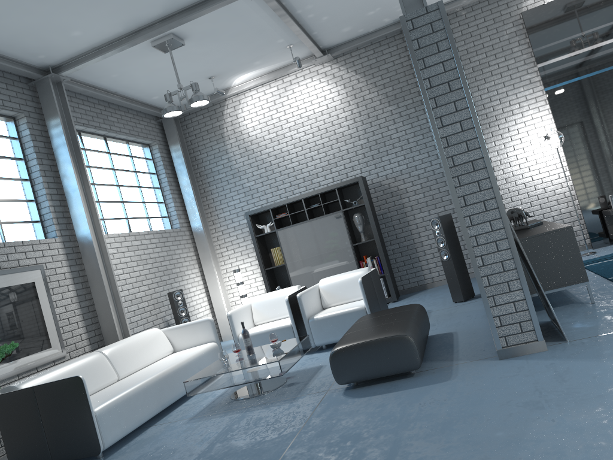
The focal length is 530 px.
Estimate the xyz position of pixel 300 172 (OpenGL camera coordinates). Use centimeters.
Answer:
(-10, 94, -868)

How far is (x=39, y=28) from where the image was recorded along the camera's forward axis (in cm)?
540

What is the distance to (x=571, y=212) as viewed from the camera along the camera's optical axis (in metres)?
7.60

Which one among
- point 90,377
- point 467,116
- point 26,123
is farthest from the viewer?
point 26,123

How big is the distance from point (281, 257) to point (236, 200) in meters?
1.41

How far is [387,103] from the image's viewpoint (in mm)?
8246

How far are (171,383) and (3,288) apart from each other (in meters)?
1.91

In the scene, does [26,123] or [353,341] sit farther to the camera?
[26,123]

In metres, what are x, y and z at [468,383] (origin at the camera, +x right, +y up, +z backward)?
(1.03, -0.97, -3.38)

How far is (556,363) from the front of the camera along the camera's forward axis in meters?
3.27

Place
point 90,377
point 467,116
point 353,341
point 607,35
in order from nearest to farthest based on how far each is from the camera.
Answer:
1. point 467,116
2. point 353,341
3. point 90,377
4. point 607,35

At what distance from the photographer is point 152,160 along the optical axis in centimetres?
881

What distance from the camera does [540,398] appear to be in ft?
9.23

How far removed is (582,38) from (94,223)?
6922 mm

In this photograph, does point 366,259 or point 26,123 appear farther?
point 366,259

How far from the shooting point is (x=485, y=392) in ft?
10.3

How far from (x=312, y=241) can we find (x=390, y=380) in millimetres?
4271

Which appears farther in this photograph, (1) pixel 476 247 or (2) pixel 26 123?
(2) pixel 26 123

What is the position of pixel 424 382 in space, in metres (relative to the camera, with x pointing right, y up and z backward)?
(0.81, -1.05, -3.64)

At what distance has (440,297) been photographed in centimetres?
705

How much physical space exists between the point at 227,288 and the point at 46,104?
13.7 ft

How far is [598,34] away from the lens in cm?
728

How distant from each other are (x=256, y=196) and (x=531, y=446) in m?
6.99
